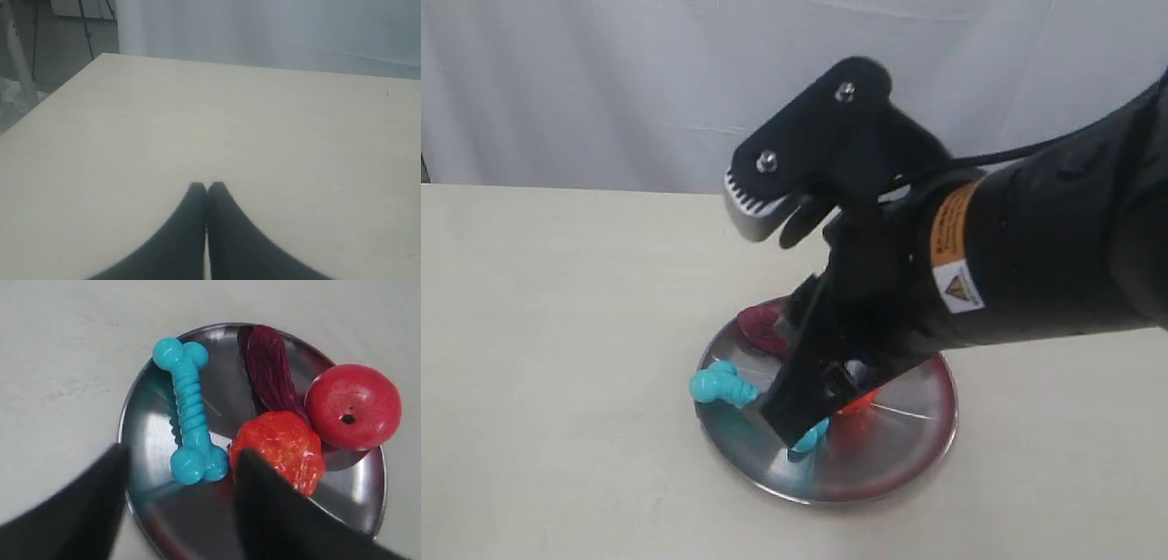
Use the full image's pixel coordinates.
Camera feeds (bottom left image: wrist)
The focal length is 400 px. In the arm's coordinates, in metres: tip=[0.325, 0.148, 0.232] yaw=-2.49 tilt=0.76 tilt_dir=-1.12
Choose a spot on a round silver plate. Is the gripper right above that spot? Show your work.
Round silver plate: pixel (160, 439)
Where the gripper would land: (116, 516)
Offset right in the picture ≈ 0.036 m
Offset up in the picture ≈ 0.067 m
Picture right, in the arm's axes = (cos(yaw), sin(yaw)) = (cos(-2.49), sin(-2.49)) = (-0.795, -0.606)
Picture up, in the arm's axes = (-sin(yaw), cos(yaw)) = (0.606, -0.795)
Move = offset right * picture right + offset up * picture up = 0.036 * (-0.795, -0.606) + 0.067 * (0.606, -0.795) = (0.012, -0.075) m
Target = tip + move = (0.325, 0.148) + (0.012, -0.075) = (0.337, 0.073) m
Distance to move = sqrt(0.012^2 + (-0.075)^2) = 0.076 m
Lined up (within 0.02 m)? 0.076 >= 0.02, so no
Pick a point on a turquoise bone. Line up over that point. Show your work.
Turquoise bone: pixel (188, 411)
Where the gripper would land: (116, 516)
Offset right in the picture ≈ 0.057 m
Offset up in the picture ≈ 0.089 m
Picture right, in the arm's axes = (cos(yaw), sin(yaw)) = (cos(-2.49), sin(-2.49)) = (-0.795, -0.606)
Picture up, in the arm's axes = (-sin(yaw), cos(yaw)) = (0.606, -0.795)
Move = offset right * picture right + offset up * picture up = 0.057 * (-0.795, -0.606) + 0.089 * (0.606, -0.795) = (0.009, -0.105) m
Target = tip + move = (0.325, 0.148) + (0.009, -0.105) = (0.334, 0.043) m
Distance to move = sqrt(0.009^2 + (-0.105)^2) = 0.105 m
Lined up already (within 0.02 m)? 0.105 >= 0.02, so no
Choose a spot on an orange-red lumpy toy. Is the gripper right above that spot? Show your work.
Orange-red lumpy toy: pixel (281, 448)
Where the gripper would land: (116, 516)
Offset right in the picture ≈ 0.128 m
Offset up in the picture ≈ 0.053 m
Picture right, in the arm's axes = (cos(yaw), sin(yaw)) = (cos(-2.49), sin(-2.49)) = (-0.795, -0.606)
Picture up, in the arm's axes = (-sin(yaw), cos(yaw)) = (0.606, -0.795)
Move = offset right * picture right + offset up * picture up = 0.128 * (-0.795, -0.606) + 0.053 * (0.606, -0.795) = (-0.070, -0.120) m
Target = tip + move = (0.325, 0.148) + (-0.070, -0.120) = (0.255, 0.028) m
Distance to move = sqrt((-0.070)^2 + (-0.120)^2) = 0.139 m
Lined up (within 0.02 m)? 0.139 >= 0.02, so no
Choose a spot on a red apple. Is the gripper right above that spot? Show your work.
Red apple: pixel (352, 406)
Where the gripper would land: (116, 516)
Offset right in the picture ≈ 0.198 m
Offset up in the picture ≈ 0.094 m
Picture right, in the arm's axes = (cos(yaw), sin(yaw)) = (cos(-2.49), sin(-2.49)) = (-0.795, -0.606)
Picture up, in the arm's axes = (-sin(yaw), cos(yaw)) = (0.606, -0.795)
Move = offset right * picture right + offset up * picture up = 0.198 * (-0.795, -0.606) + 0.094 * (0.606, -0.795) = (-0.100, -0.195) m
Target = tip + move = (0.325, 0.148) + (-0.100, -0.195) = (0.225, -0.047) m
Distance to move = sqrt((-0.100)^2 + (-0.195)^2) = 0.219 m
Lined up (within 0.02 m)? 0.219 >= 0.02, so no
